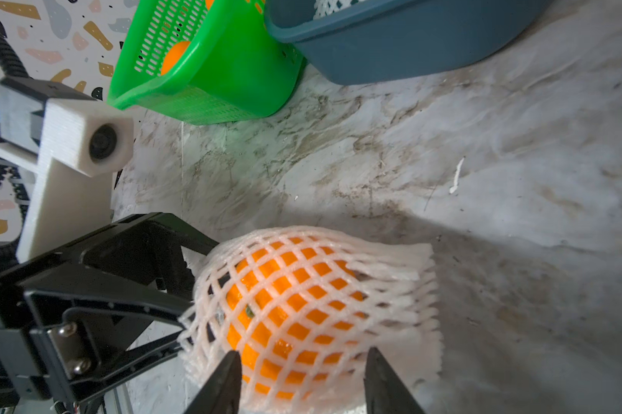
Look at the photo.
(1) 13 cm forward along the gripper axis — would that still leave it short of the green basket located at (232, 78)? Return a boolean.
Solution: true
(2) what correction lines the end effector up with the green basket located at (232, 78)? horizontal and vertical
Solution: Just 5.5 cm left and 8.8 cm up.
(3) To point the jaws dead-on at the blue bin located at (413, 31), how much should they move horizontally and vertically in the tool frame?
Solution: The gripper should go 5.5 cm right and 10.7 cm up.
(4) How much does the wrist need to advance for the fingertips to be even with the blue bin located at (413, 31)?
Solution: I'd say 9.3 cm.
